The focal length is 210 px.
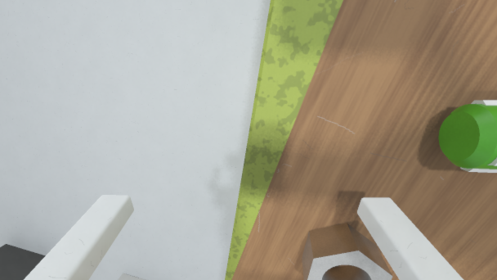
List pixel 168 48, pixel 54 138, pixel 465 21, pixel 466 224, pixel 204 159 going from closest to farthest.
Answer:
1. pixel 465 21
2. pixel 466 224
3. pixel 168 48
4. pixel 204 159
5. pixel 54 138

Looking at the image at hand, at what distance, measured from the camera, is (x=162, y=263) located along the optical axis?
3.736ft

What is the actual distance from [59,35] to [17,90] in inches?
15.06

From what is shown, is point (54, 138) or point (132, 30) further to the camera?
point (54, 138)

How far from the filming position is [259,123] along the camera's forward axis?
0.366ft

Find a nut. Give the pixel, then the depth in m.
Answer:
(341, 251), 0.105 m

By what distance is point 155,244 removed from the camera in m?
1.102

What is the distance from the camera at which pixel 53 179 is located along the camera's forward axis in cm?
107.3

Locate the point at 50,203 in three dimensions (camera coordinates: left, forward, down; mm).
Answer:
(1117, 1133, 356)

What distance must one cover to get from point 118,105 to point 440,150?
1.032m

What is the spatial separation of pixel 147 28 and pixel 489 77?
3.002 ft

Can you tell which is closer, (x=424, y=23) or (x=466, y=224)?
(x=424, y=23)

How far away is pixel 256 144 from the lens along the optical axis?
0.115 metres

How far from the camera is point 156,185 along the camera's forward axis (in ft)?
3.214

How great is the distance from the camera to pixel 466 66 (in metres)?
0.090

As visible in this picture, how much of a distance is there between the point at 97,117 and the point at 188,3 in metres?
0.631

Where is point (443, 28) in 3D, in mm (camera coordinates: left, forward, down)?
(-80, 87, -46)

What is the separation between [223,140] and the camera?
0.855 m
